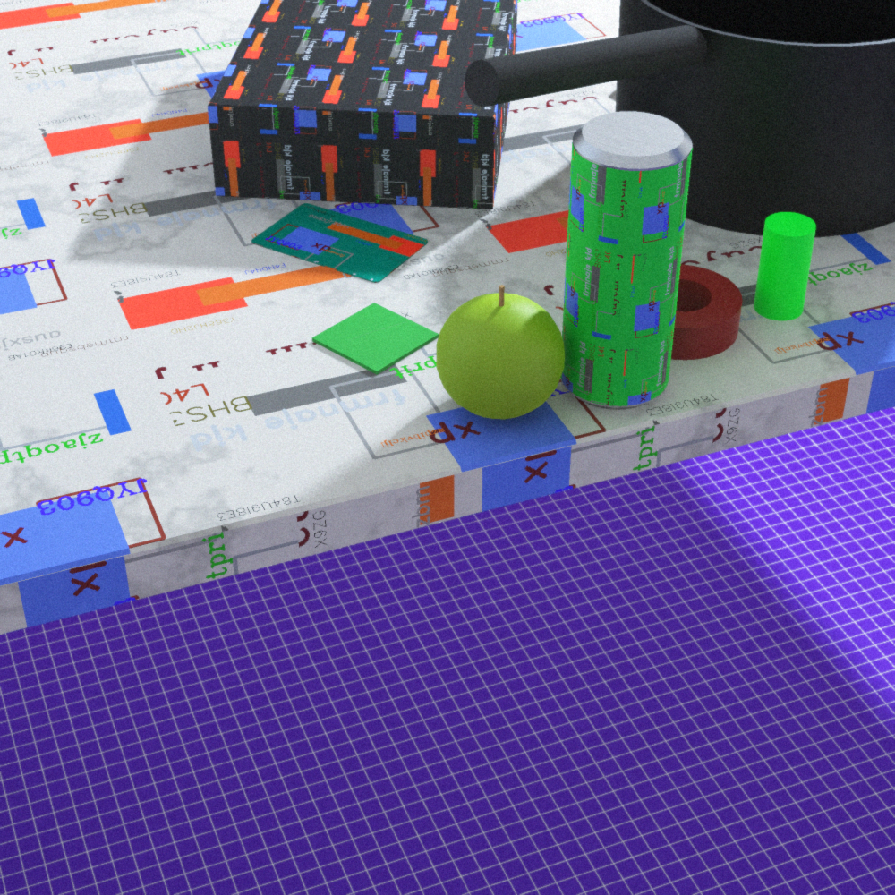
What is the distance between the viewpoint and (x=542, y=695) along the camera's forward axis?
169.3 cm

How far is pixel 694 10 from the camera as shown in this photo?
102.2 centimetres

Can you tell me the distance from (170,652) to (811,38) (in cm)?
100.8

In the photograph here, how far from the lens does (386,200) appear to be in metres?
0.94

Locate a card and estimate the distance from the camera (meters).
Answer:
[340, 242], 0.906 meters

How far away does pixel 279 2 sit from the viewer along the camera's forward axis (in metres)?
1.04

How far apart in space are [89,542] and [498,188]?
374 mm

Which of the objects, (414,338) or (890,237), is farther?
(890,237)

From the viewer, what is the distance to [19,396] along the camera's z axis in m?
0.79

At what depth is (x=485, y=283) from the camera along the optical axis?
87.2 centimetres

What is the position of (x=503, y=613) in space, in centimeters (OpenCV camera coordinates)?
(6.2, 18.4, 179.4)

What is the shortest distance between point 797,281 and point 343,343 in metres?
0.23

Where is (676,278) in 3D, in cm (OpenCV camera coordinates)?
(10.5, -7.8, 74.7)

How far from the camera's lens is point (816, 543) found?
1.89 meters

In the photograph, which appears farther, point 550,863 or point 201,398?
point 550,863

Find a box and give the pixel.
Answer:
(362, 103)

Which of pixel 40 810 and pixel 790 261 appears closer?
pixel 790 261

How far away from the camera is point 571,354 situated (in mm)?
770

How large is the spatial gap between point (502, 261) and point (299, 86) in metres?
0.16
